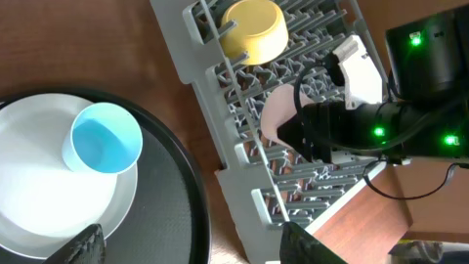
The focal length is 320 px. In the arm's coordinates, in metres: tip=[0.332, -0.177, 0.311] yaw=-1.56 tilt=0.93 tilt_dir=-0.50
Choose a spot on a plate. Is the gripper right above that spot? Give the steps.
Plate: at (34, 201)
Spot straight below the gripper: (35, 232)
Offset right in the picture ≈ -0.006 m
Offset up in the picture ≈ 0.033 m
Picture right, in the arm's axes = (cos(yaw), sin(yaw)) = (cos(-1.56), sin(-1.56)) = (0.011, -1.000)
Picture up, in the arm's axes = (-sin(yaw), cos(yaw)) = (1.000, 0.011)
Move = offset right * picture right + offset up * picture up = -0.006 * (0.011, -1.000) + 0.033 * (1.000, 0.011) = (0.033, 0.006) m
New position = tip + move = (0.332, -0.177) + (0.033, 0.006) = (0.365, -0.171) m
Length of the move = sqrt(0.033^2 + 0.006^2) = 0.034 m
Lined up (within 0.02 m)? 0.034 >= 0.02, so no
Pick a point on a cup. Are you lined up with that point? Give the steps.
Cup: at (102, 147)
Spot straight below the gripper: (35, 232)
Offset right in the picture ≈ 0.059 m
Offset up in the picture ≈ 0.103 m
Picture right, in the arm's axes = (cos(yaw), sin(yaw)) = (cos(-1.56), sin(-1.56)) = (0.011, -1.000)
Picture up, in the arm's axes = (-sin(yaw), cos(yaw)) = (1.000, 0.011)
Move = offset right * picture right + offset up * picture up = 0.059 * (0.011, -1.000) + 0.103 * (1.000, 0.011) = (0.104, -0.058) m
New position = tip + move = (0.332, -0.177) + (0.104, -0.058) = (0.436, -0.235) m
Length of the move = sqrt(0.104^2 + (-0.058)^2) = 0.119 m
Lined up (within 0.02 m)? 0.119 >= 0.02, so no
